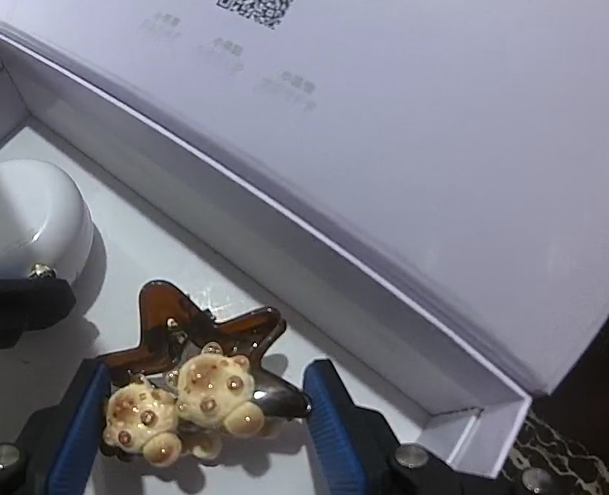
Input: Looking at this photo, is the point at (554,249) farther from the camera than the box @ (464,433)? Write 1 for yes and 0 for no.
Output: 0
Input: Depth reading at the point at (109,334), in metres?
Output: about 0.141 meters
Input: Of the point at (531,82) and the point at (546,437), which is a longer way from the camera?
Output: the point at (546,437)
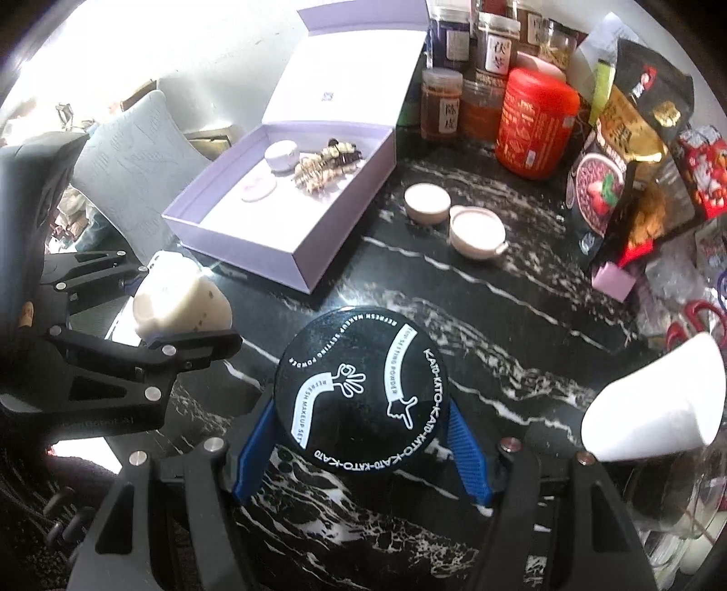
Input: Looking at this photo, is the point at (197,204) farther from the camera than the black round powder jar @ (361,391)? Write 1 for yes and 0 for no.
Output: 1
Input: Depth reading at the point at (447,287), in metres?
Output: about 0.252 meters
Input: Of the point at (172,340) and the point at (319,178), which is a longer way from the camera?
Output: the point at (319,178)
